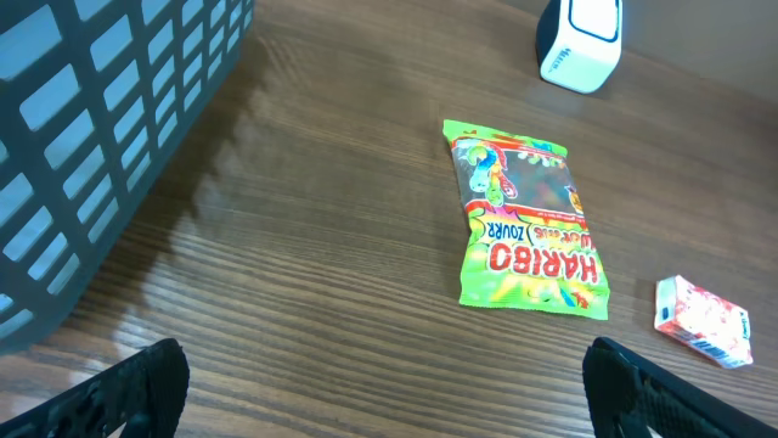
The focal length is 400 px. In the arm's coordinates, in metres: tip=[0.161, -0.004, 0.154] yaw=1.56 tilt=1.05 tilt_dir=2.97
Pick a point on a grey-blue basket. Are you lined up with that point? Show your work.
Grey-blue basket: at (117, 66)
Where the gripper would land if lowered vertically: (308, 425)
Offset right in the picture ≈ -0.114 m
Offset up in the picture ≈ 0.126 m
Picture right, in the arm's axes = (cos(yaw), sin(yaw)) = (cos(1.56), sin(1.56)) = (0.011, 1.000)
Picture up, in the arm's axes = (-sin(yaw), cos(yaw)) = (-1.000, 0.011)
Move = offset right × picture right + offset up × picture up = -0.114 × (0.011, 1.000) + 0.126 × (-1.000, 0.011) = (-0.127, -0.113) m
Goal = tip + move = (0.161, -0.004) + (-0.127, -0.113) = (0.034, -0.117) m
Length of the move = √((-0.127)² + (-0.113)²) = 0.170 m
Lined up (within 0.02 m)? 0.170 ≥ 0.02, so no
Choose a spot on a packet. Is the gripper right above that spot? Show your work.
Packet: at (533, 265)
Where the gripper would land if lowered vertically: (308, 425)
Offset right in the picture ≈ 0.162 m
Offset up in the picture ≈ 0.119 m
Picture right, in the arm's axes = (cos(yaw), sin(yaw)) = (cos(1.56), sin(1.56)) = (0.011, 1.000)
Picture up, in the arm's axes = (-sin(yaw), cos(yaw)) = (-1.000, 0.011)
Move = offset right × picture right + offset up × picture up = 0.162 × (0.011, 1.000) + 0.119 × (-1.000, 0.011) = (-0.117, 0.163) m
Goal = tip + move = (0.161, -0.004) + (-0.117, 0.163) = (0.044, 0.159) m
Length of the move = √((-0.117)² + 0.163²) = 0.201 m
Lined up (within 0.02 m)? 0.201 ≥ 0.02, so no
